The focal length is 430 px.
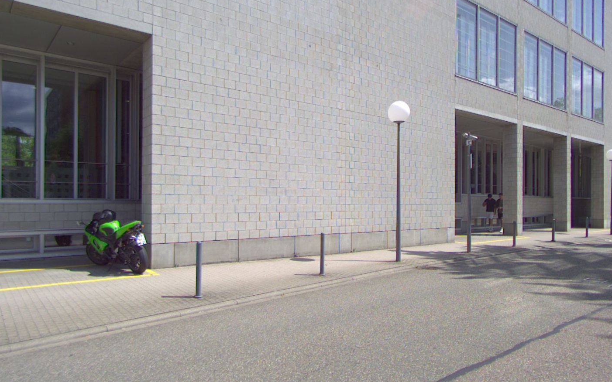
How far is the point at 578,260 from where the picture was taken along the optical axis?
10.9m

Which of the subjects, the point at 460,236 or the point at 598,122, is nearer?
the point at 460,236

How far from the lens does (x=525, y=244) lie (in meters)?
14.7

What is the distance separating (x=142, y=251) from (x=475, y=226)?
17386mm

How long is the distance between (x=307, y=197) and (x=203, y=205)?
10.2 feet

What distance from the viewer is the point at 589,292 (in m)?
7.02

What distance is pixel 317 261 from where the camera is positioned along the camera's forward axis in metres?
10.1

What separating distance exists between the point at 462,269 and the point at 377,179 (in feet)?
14.9

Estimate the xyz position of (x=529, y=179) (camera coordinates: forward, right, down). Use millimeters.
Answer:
(26152, 13262, -660)

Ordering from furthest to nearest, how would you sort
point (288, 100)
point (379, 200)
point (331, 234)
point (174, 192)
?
point (379, 200) > point (331, 234) > point (288, 100) > point (174, 192)

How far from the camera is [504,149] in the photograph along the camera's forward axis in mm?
19523

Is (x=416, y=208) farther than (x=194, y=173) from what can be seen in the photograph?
Yes

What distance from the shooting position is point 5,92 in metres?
14.4

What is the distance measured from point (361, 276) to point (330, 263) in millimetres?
1325

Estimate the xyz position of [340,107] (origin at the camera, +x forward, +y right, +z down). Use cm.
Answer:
(1234, 97, -230)

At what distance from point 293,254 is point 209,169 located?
10.1 ft

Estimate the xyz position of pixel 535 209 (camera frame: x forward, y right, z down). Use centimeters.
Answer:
(2670, 1389, 109)

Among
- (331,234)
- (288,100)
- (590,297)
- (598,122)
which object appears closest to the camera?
(590,297)

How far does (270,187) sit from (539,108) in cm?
1611

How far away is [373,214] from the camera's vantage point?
13.3 metres

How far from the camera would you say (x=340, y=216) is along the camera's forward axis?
40.4ft

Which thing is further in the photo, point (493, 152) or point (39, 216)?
point (493, 152)

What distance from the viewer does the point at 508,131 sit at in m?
19.4
